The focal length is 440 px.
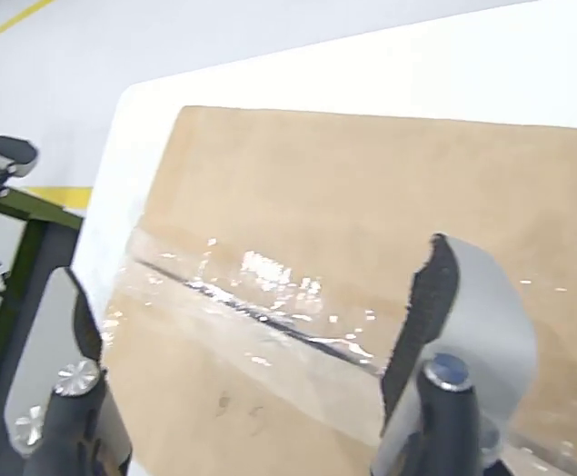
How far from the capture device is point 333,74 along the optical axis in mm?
239

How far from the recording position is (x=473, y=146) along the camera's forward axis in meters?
0.196

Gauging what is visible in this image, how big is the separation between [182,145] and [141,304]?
11.6 cm

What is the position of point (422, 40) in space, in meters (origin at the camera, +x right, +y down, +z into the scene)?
(0.062, -0.093, 0.209)

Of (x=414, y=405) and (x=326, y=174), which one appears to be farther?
(x=326, y=174)

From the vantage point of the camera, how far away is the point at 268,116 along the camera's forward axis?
27.1 cm

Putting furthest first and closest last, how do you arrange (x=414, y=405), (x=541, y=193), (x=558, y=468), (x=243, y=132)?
(x=243, y=132)
(x=541, y=193)
(x=558, y=468)
(x=414, y=405)

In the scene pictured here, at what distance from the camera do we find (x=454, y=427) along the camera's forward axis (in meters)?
0.071

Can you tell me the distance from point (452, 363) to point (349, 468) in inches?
5.34

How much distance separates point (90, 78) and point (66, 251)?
5.095 feet

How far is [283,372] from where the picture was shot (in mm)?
223

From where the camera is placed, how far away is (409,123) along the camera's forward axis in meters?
0.218

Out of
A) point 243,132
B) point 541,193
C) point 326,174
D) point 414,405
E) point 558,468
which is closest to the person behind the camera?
point 414,405

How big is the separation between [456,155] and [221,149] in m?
0.150

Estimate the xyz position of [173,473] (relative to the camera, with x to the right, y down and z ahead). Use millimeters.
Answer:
(-69, 138, 241)

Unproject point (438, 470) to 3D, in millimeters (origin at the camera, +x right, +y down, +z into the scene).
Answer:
(23, 36, 65)

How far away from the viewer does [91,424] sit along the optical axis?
7.6cm

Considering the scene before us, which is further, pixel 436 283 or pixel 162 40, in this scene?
pixel 162 40

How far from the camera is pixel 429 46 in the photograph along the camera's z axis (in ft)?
0.681

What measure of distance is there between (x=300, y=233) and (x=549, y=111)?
126 mm

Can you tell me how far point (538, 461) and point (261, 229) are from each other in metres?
0.172

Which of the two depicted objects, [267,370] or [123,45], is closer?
[267,370]

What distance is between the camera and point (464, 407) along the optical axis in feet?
0.243
